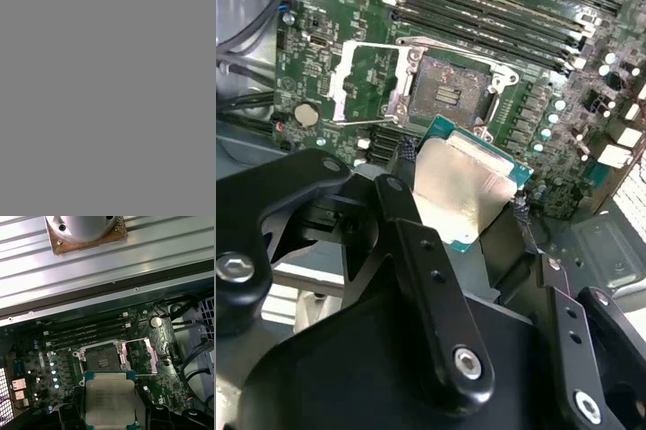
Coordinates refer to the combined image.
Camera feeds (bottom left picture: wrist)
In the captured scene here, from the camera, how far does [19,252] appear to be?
0.357 m

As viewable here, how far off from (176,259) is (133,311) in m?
0.141

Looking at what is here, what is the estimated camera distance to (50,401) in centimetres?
31.9

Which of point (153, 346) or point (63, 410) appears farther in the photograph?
point (153, 346)

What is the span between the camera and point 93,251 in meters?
0.362

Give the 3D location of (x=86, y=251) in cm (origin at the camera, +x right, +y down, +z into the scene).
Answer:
(-4.2, -14.8, 36.2)

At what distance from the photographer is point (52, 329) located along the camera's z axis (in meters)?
0.328

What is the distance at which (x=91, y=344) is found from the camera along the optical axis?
329mm

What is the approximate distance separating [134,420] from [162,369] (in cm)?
19.6

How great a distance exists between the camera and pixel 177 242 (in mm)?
366

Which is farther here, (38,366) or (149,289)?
(38,366)

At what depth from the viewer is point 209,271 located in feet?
0.626

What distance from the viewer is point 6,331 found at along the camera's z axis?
0.859 feet

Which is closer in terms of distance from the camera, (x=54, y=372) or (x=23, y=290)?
(x=54, y=372)

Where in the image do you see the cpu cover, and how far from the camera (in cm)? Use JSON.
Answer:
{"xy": [151, 358], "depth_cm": 28.4}

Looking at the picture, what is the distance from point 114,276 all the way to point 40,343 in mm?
194

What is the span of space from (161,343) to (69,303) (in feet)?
0.698

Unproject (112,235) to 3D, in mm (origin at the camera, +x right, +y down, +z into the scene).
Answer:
(10, -176, 358)
